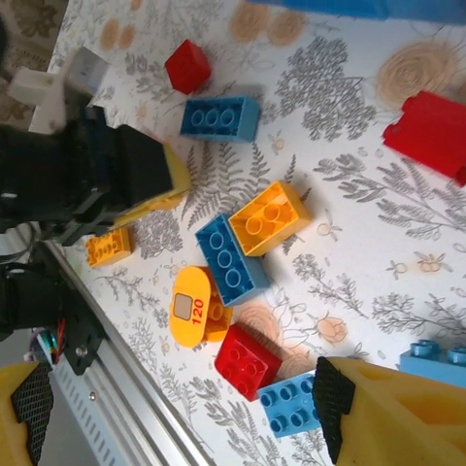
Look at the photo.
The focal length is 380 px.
Query: In this image, should the gripper shift left or right to widen the gap between itself and the blue brick at (238, 274)?
Result: Left
Query: Does pushing the gripper 18 centimeters ahead make its fingertips undershoot the red cube at (188, 68)?
Result: Yes
Query: Does 40 centimeters of forward motion undershoot the blue brick at (238, 274), in terms of where the gripper's fingertips end up?
Result: No
